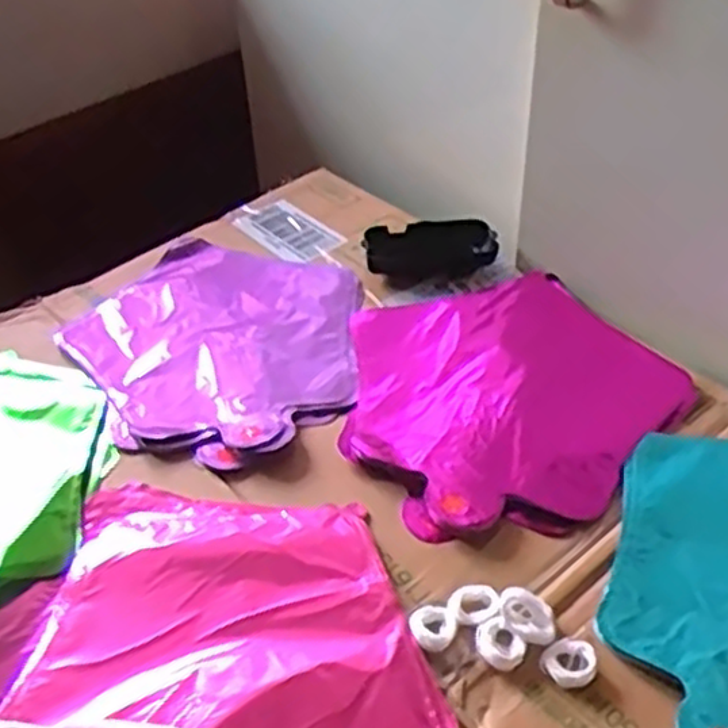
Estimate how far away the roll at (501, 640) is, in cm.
48.3
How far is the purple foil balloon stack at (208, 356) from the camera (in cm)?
69.5
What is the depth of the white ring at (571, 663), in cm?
47.4
